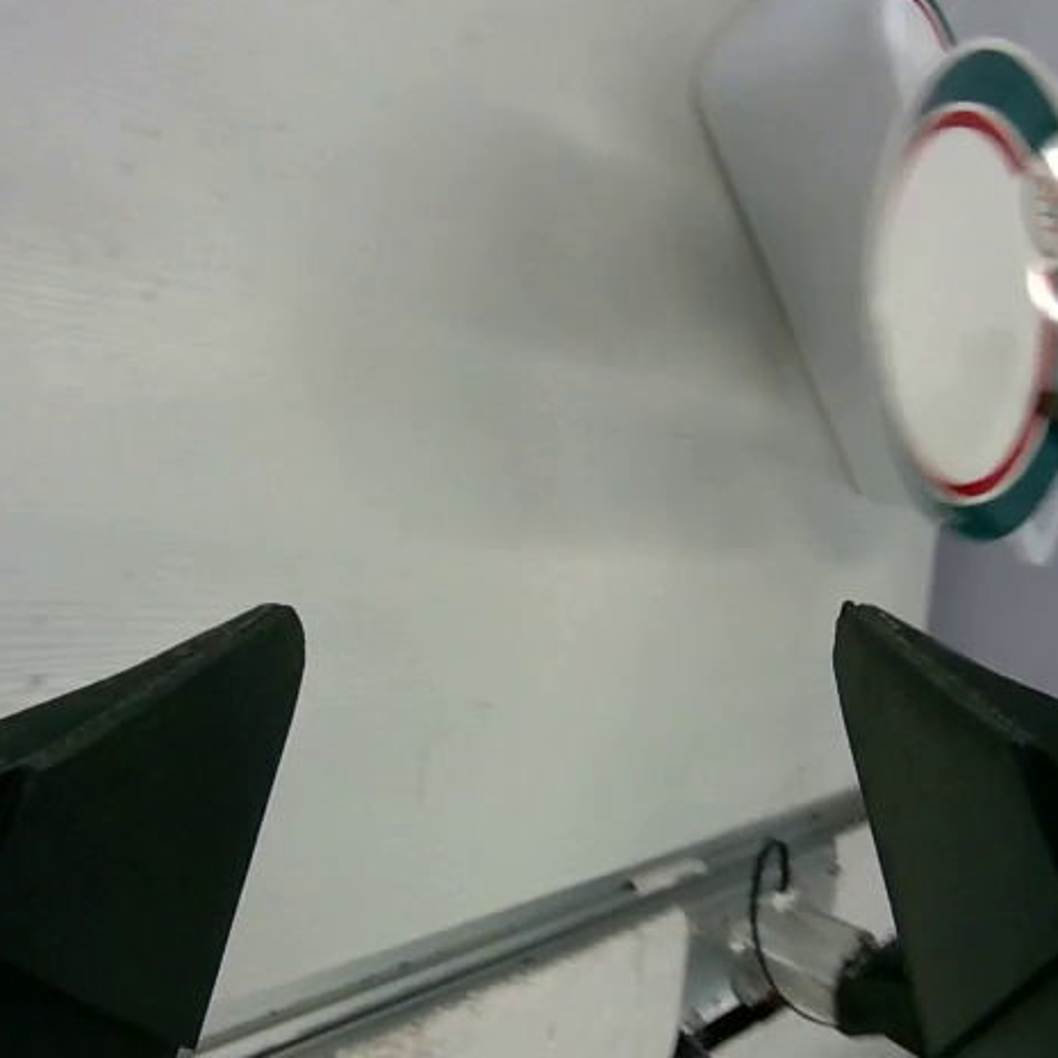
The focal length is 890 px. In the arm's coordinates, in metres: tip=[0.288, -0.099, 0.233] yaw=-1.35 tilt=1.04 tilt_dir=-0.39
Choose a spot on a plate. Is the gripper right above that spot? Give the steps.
Plate: pixel (981, 267)
Spot straight below the gripper: (120, 522)
Offset right in the picture: about 0.344 m
Offset up in the picture: about 0.110 m
Picture right, in the arm's axes = (cos(yaw), sin(yaw)) = (cos(-1.35), sin(-1.35)) = (0.219, -0.976)
Picture up, in the arm's axes = (-sin(yaw), cos(yaw)) = (0.976, 0.219)
Move = offset right * picture right + offset up * picture up = 0.344 * (0.219, -0.976) + 0.110 * (0.976, 0.219) = (0.183, -0.312) m
New position = tip + move = (0.288, -0.099) + (0.183, -0.312) = (0.471, -0.411) m
Distance to move = sqrt(0.183^2 + (-0.312)^2) = 0.362 m
Lined up (within 0.02 m)? 0.362 >= 0.02, so no
